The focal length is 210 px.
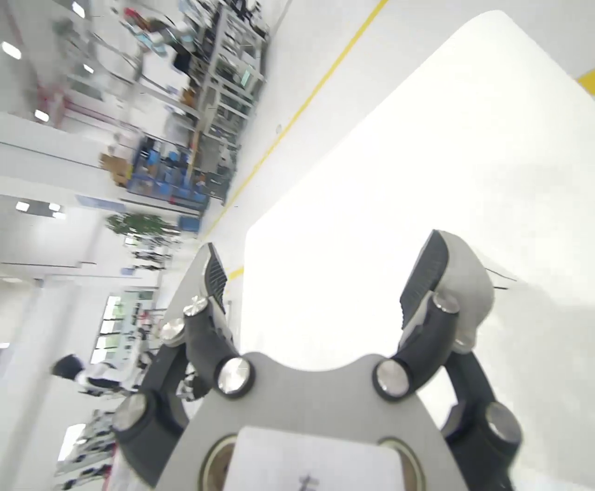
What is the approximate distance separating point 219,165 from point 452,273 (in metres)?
4.673

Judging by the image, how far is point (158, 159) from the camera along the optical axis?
13.031 feet

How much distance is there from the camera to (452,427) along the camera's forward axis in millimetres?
64

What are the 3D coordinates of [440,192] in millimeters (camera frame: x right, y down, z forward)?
(202, -60, 333)

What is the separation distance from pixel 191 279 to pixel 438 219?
1.132 feet

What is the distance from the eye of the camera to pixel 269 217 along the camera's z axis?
839 millimetres

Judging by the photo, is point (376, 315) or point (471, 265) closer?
point (471, 265)

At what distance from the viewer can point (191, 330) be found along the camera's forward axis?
73 millimetres

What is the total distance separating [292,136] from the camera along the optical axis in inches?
94.66

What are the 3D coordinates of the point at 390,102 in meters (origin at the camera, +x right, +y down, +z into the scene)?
(0.167, -0.282, 0.458)

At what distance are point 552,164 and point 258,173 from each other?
10.175ft

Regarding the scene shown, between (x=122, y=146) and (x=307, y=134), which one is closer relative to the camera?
(x=307, y=134)

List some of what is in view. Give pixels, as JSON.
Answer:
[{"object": "zip tie", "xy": [499, 275]}]

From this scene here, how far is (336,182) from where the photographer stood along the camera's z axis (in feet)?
1.796

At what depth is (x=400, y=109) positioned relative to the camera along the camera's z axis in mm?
432

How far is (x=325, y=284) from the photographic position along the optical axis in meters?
0.502

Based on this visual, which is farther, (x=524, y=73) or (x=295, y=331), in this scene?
(x=295, y=331)

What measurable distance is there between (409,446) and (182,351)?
78 millimetres
